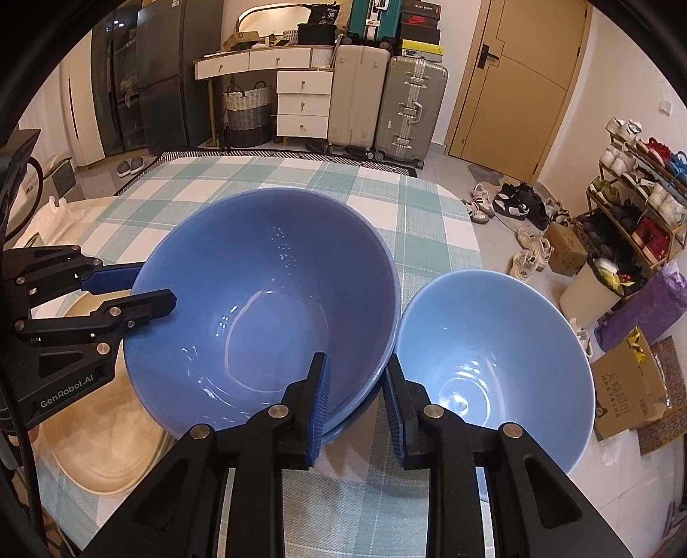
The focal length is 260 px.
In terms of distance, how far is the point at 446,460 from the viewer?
57 millimetres

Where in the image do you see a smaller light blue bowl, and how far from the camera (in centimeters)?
[494, 352], 22.3 centimeters

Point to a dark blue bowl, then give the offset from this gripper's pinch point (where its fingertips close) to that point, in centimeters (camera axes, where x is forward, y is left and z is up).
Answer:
(266,279), offset (7.9, 7.5, 5.1)

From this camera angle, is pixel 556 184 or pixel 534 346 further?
pixel 556 184

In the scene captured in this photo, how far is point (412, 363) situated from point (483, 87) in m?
2.49

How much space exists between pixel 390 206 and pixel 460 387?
1.025 ft

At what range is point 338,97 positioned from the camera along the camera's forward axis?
137.1cm

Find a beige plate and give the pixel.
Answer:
(99,451)

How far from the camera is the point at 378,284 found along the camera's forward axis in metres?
0.15

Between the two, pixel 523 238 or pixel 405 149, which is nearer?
pixel 523 238

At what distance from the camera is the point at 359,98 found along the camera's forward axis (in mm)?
1369

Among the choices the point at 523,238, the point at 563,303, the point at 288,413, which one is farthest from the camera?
the point at 523,238

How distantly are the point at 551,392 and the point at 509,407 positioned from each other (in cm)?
4.3

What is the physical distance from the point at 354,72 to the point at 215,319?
177.1cm

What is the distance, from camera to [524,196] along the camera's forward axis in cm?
152.3

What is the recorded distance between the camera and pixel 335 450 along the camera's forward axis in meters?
0.19

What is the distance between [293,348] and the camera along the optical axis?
193mm

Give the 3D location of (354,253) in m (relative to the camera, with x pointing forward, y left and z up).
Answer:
(0.167, 0.001, 0.028)

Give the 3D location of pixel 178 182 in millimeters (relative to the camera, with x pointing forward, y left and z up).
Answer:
(412, 366, 235)

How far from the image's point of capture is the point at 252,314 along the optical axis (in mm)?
205
